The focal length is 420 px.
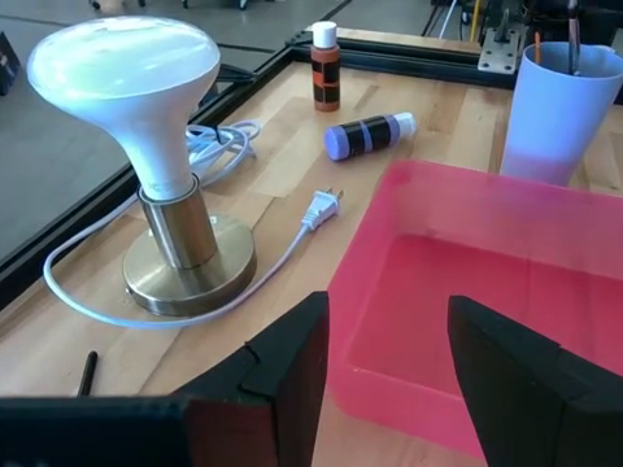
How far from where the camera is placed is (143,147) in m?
0.245

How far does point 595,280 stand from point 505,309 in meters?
0.082

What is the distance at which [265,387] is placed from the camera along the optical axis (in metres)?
0.062

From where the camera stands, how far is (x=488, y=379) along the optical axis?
7.8 centimetres

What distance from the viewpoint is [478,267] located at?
1.053 feet

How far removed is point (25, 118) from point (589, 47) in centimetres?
282.8

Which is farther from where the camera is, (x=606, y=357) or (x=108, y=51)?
(x=606, y=357)

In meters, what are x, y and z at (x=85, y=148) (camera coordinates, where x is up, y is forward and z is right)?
(0.423, 2.197, -1.119)

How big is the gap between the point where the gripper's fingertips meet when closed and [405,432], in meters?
0.160

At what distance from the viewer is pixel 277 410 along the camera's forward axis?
0.061 metres

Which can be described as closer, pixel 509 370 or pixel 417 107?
pixel 509 370

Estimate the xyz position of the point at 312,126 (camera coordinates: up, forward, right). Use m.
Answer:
(0.127, 0.504, 0.002)

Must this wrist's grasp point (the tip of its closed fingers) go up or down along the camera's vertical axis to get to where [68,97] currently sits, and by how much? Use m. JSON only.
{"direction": "up", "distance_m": 0.084}

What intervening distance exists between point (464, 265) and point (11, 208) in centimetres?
205.9

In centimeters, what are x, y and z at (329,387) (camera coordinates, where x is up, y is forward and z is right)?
(-9.3, 25.2, 1.1)

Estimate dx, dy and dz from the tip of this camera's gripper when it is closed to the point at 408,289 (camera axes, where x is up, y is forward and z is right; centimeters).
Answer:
(-2.2, 20.3, 5.2)

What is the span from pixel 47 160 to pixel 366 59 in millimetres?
2018

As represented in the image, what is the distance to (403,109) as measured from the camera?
52.6 centimetres

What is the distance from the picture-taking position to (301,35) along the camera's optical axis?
0.683 metres

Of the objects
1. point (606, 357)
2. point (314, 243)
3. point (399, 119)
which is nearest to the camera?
point (606, 357)

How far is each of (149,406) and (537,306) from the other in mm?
312

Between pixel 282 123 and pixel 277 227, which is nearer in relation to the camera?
pixel 277 227

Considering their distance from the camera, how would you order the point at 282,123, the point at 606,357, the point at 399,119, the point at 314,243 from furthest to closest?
the point at 282,123 > the point at 399,119 > the point at 314,243 > the point at 606,357

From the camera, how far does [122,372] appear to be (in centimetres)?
27.7

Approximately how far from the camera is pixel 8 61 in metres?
2.828

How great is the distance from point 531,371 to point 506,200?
0.883 feet

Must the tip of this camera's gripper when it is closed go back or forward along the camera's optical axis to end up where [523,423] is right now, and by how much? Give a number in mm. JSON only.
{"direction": "back", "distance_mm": 42}
